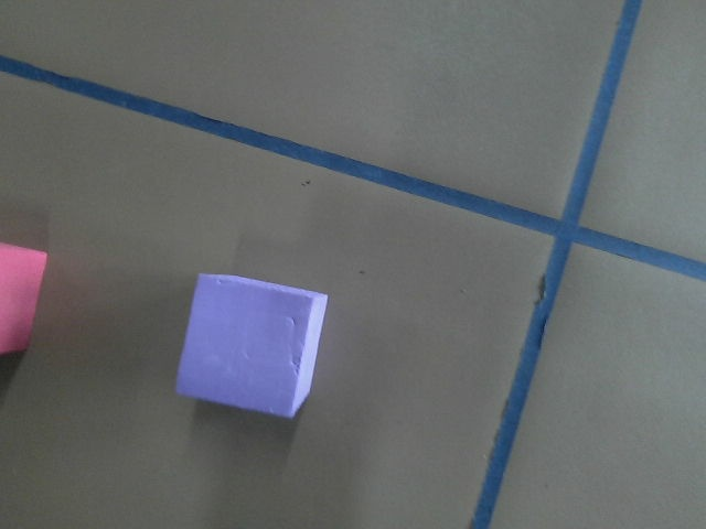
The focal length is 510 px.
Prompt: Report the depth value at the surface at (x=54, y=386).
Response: approximately 32.0 centimetres

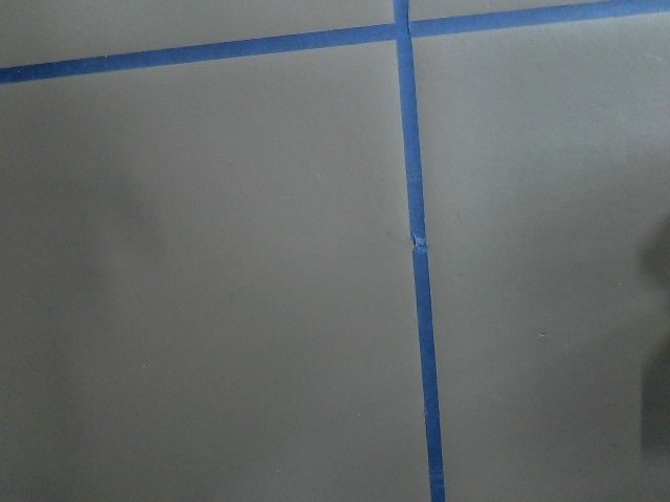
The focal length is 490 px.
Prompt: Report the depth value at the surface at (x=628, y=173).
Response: approximately 30.9 centimetres

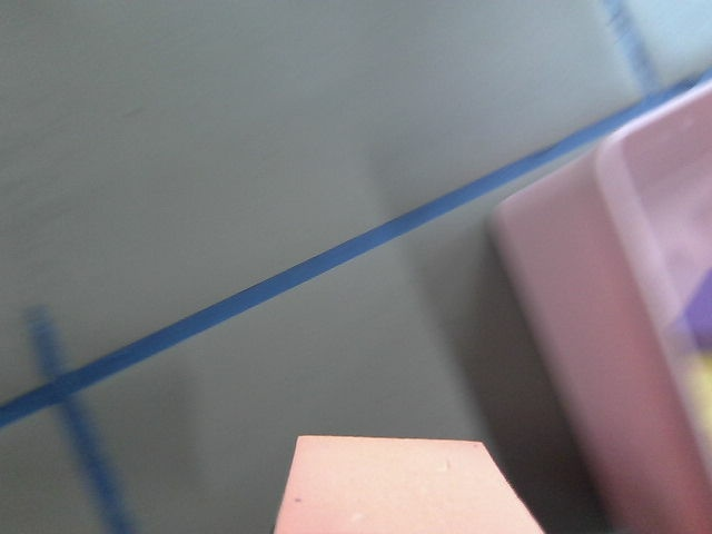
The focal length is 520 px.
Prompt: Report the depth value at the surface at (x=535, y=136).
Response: approximately 31.0 centimetres

